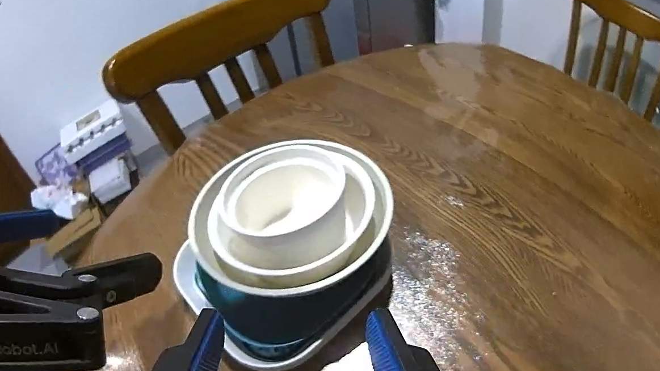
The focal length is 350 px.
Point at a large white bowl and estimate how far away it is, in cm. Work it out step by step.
Position in the image: (197, 230)
Endpoints: (196, 259), (386, 177)
Apparent size = sqrt((386 - 196)^2 + (259 - 177)^2) = 207 px
Real size: about 11.4 cm
Depth = focal length * real size / apparent size = 350 * 11.4 / 207 = 19.3 cm
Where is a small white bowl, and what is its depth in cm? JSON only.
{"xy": [357, 202], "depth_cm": 18.7}
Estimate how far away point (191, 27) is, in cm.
40.8
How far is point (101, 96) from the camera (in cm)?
138.7
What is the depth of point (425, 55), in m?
0.469
